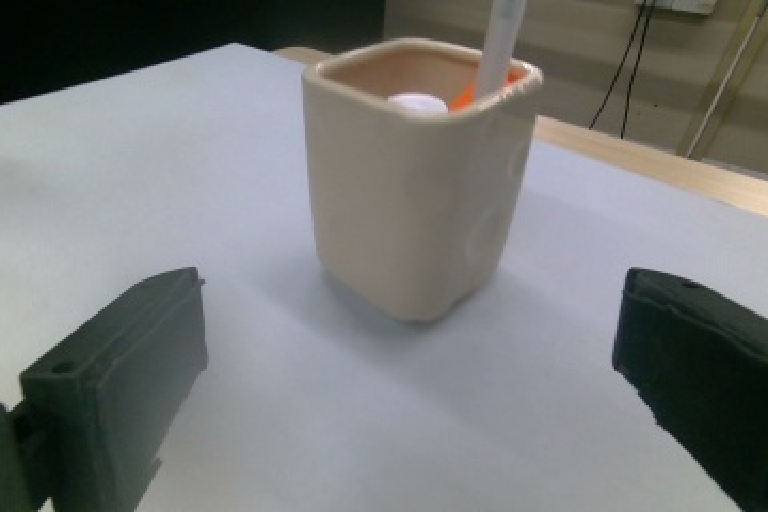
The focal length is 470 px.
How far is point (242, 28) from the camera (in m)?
1.121
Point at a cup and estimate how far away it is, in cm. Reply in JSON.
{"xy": [419, 182], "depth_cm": 16.8}
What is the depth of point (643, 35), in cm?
118.4
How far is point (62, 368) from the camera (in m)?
0.062
